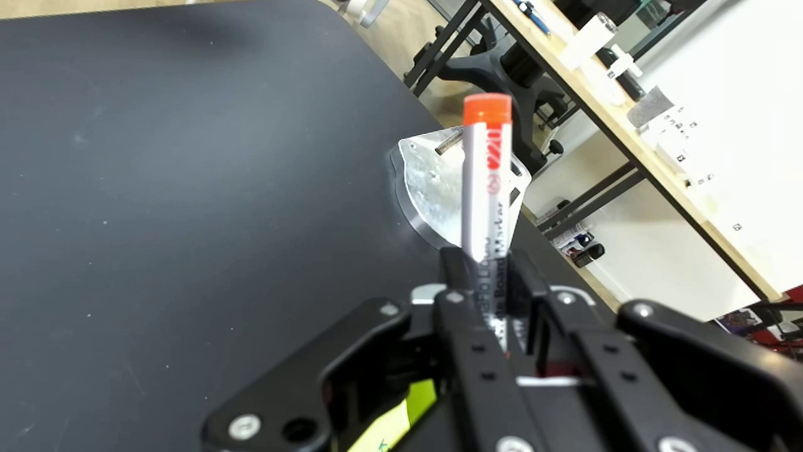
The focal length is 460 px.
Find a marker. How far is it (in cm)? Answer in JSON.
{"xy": [486, 107], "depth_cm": 16.0}
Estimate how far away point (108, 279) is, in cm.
30.3
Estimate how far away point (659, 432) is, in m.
0.071
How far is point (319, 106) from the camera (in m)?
0.526
